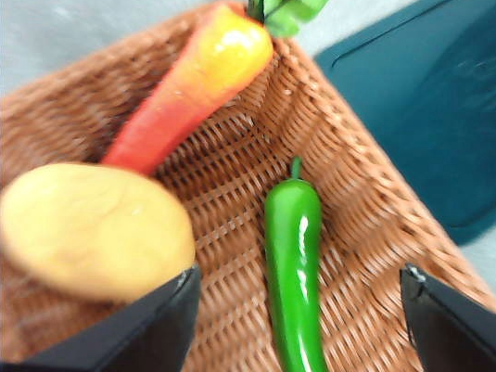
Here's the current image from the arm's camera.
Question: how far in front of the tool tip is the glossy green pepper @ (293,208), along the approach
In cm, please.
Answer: About 10.1 cm

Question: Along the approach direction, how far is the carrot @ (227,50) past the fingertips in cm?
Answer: About 12.1 cm

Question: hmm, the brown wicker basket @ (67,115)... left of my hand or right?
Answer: Left

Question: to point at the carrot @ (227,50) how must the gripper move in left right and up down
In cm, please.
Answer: Left by 3.9 cm and up by 6.5 cm

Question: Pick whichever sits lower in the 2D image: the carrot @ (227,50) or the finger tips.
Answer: The finger tips

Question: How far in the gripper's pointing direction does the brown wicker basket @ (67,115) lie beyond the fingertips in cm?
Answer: About 12.5 cm

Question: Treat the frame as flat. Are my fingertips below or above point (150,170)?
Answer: Below

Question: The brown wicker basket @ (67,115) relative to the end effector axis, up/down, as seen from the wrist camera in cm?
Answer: Up by 3.0 cm

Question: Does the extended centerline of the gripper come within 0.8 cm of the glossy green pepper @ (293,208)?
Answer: No

